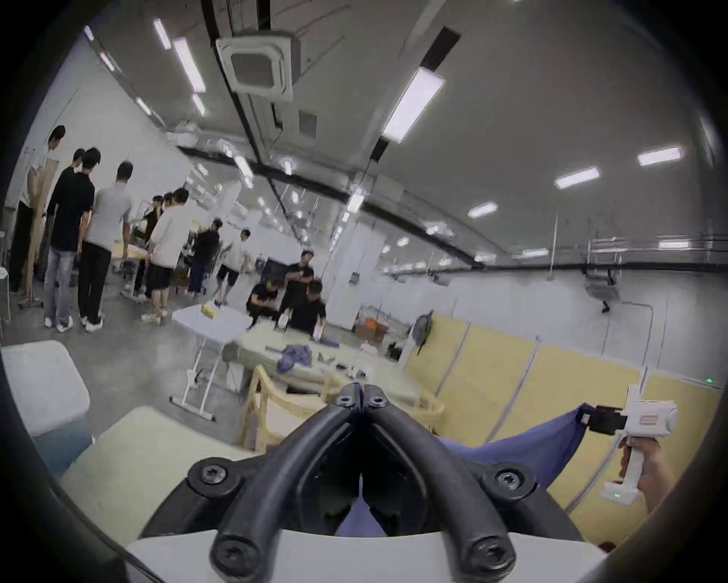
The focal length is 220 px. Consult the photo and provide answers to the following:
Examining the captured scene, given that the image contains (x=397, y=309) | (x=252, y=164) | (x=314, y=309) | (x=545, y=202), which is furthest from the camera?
(x=397, y=309)

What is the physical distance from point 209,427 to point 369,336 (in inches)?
214.64

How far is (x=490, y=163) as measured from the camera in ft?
13.058

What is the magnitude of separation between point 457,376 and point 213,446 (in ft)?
7.515

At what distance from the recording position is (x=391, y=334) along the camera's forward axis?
689.0 centimetres

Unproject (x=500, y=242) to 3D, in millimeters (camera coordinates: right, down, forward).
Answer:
(5453, -2005, 7403)

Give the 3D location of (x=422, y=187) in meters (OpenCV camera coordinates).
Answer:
(1.919, -3.453, 6.397)

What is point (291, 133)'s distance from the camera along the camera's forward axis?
5.287 m

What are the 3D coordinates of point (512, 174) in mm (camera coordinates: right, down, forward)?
(3580, -2858, 3893)

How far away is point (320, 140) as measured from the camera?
5388 mm

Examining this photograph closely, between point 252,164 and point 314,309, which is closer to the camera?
point 314,309

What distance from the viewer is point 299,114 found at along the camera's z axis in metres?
4.392

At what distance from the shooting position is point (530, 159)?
3.171 m

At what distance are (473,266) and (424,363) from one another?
5.407 m

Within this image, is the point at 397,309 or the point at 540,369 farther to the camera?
the point at 397,309

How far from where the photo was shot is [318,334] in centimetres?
268.2

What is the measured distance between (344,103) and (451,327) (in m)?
5.184

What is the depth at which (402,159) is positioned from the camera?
5.372 metres

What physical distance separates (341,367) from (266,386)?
1.179 m

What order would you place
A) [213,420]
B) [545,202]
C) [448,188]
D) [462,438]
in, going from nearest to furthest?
[213,420], [462,438], [545,202], [448,188]

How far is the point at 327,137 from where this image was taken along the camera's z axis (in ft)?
17.046

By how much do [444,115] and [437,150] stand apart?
119.0 centimetres

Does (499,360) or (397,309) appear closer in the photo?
(499,360)
